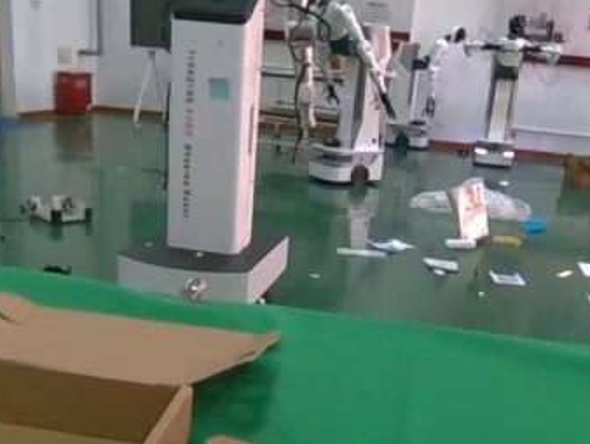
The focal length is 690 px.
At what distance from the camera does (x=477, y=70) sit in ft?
21.94

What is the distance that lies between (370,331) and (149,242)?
2138 millimetres

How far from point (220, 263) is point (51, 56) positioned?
5110 millimetres

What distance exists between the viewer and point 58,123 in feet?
23.51

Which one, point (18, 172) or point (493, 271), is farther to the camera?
point (18, 172)

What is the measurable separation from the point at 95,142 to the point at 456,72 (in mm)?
3481

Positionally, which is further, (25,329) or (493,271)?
(493,271)

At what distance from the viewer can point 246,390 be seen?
1.951 feet

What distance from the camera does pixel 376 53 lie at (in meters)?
5.63

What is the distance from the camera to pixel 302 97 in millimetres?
3464

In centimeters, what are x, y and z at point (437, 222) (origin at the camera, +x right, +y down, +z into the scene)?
(96.3, 1.0, 462.2)

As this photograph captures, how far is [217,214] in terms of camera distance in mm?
2649

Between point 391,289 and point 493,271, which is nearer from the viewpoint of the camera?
point 391,289

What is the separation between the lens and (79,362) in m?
0.54

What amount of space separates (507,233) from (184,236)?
2492 mm

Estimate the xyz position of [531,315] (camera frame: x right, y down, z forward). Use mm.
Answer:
(1084, 427, 3063)

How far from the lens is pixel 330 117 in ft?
19.63

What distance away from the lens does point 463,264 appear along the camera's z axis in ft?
12.33

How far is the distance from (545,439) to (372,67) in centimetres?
516.8

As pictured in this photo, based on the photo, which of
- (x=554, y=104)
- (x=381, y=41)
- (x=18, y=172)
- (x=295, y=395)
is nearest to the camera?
(x=295, y=395)

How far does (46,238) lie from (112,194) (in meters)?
1.05

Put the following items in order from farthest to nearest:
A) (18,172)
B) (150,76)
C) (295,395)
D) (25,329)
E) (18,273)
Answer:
(150,76) → (18,172) → (18,273) → (25,329) → (295,395)

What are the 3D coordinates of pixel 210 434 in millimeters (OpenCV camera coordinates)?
(-66, 164, 520)
